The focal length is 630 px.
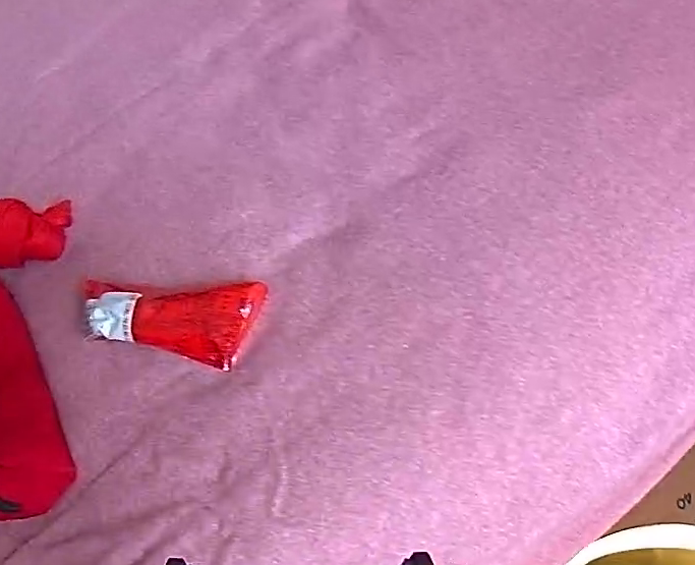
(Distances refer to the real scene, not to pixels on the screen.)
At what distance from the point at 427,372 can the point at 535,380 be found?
49 mm

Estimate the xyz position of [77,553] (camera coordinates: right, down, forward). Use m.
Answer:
(-0.140, 0.136, 0.279)

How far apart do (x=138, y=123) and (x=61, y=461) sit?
0.234 meters

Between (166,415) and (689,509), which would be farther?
(689,509)

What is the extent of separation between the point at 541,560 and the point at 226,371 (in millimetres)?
179

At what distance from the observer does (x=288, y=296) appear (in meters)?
0.315

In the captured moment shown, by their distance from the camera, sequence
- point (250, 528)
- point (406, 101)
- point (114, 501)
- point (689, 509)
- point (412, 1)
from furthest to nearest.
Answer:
point (689, 509), point (412, 1), point (406, 101), point (114, 501), point (250, 528)

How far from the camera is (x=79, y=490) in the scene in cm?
29.9

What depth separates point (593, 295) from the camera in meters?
0.276

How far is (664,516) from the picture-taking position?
66.1cm

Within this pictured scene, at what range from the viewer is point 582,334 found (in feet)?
0.891

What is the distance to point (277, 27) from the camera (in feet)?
1.355

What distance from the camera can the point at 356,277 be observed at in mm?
308

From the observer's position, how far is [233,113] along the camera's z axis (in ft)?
1.268

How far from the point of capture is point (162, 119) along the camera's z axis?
40.3cm

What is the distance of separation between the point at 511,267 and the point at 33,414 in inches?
10.19

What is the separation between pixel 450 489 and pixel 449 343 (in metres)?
0.065

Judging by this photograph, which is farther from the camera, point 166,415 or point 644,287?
point 166,415

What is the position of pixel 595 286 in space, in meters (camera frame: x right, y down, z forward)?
(0.116, -0.002, 0.277)

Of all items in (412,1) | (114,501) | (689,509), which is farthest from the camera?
(689,509)

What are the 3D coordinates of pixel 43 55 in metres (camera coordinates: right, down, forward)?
(-0.262, -0.217, 0.491)

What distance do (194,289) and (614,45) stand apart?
0.930ft

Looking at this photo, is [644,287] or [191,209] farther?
[191,209]
